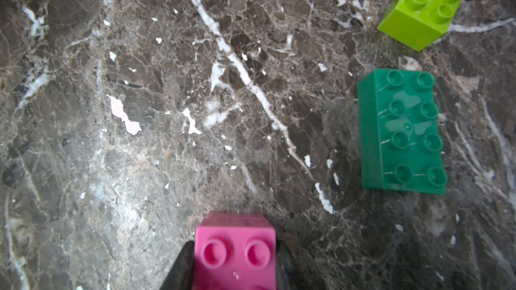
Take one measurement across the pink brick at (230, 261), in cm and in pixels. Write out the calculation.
Physical size: about 3.1 cm
Edge pixels: (195, 261), (275, 261)
Size in the image = 275 - 195 = 80 px
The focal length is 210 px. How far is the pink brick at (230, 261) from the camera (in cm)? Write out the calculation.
Distance from the camera = focal length * physical size / size in the image = 210 * 3.1 / 80 = 8.1 cm
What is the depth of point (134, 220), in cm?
12.5
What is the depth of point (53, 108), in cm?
14.0
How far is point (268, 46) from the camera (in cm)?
14.7
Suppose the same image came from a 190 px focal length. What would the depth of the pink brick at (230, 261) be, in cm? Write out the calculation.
Distance from the camera = focal length * physical size / size in the image = 190 * 3.1 / 80 = 7.4 cm
